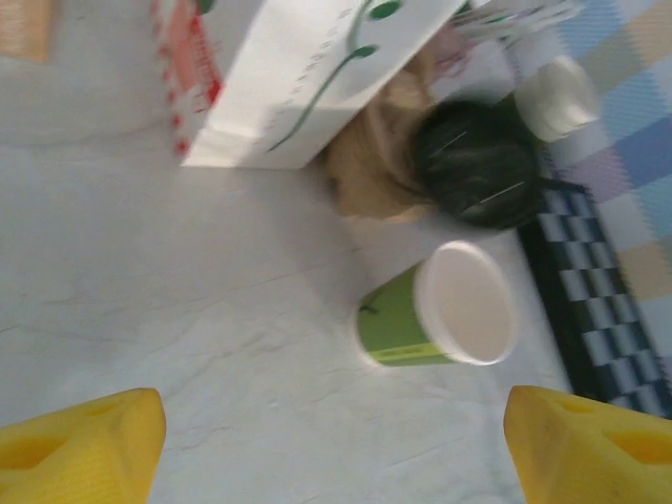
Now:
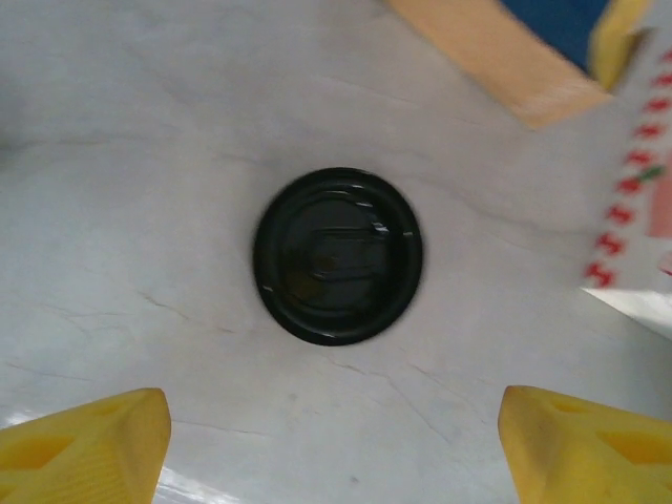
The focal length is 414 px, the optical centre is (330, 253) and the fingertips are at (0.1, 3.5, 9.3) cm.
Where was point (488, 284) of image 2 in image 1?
[83, 199]
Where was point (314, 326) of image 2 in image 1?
out of view
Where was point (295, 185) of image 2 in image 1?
out of view
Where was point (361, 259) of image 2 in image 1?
out of view
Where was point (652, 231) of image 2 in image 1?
[184, 90]
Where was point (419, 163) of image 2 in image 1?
out of view
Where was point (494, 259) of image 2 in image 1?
[75, 178]
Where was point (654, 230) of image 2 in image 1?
[184, 88]
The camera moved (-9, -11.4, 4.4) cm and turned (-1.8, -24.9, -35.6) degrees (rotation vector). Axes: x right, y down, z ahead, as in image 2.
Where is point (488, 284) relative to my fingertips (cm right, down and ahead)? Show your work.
Match in image 1: (83, 199)
Lens distortion: small
With the camera's turn undone = (83, 199) rotated by (1.8, 24.9, 35.6) degrees = (346, 125)
Shift in y = 125 − 284 = -159 px
Pixels from centre = 125 − 253 = -128 px
Depth = (focal length × move down − pixels from centre × move ahead) / shift = (414 × (-11.4) − (-128) × 4.4) / (-159) = (-4719.6 − (-563.2)) / (-159) = -4156.4 / (-159) = 26.1 cm
Right of the camera = (x − centre x) × depth / focal length = (488 − 330) × 26.1 / 414 = 10.0 cm
Down from the camera = (y − centre y) × depth / focal length = (284 − 253) × 26.1 / 414 = 2.0 cm
From the fingertips = (right, down, depth) − fingertips = (10.0, 2.0, 26.1) − (0.1, 3.5, 9.3) = (9.9, -1.5, 16.8) cm
If I closed now, would that point be between the fingertips? no
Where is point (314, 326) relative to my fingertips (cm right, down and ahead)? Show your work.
Match in image 1: out of view, so can't triangulate
Estimated depth ≈ 20.7 cm
Right of the camera = (x − centre x) × depth / focal length = (314 − 330) × 20.7 / 414 = -0.8 cm
Down from the camera = (y − centre y) × depth / focal length = (326 − 253) × 20.7 / 414 = 3.6 cm
From the fingertips = (right, down, depth) − fingertips = (-0.8, 3.6, 20.7) − (0.1, 3.5, 9.3) = (-0.9, 0.1, 11.4) cm
If I closed now, would that point be between the fingertips? no
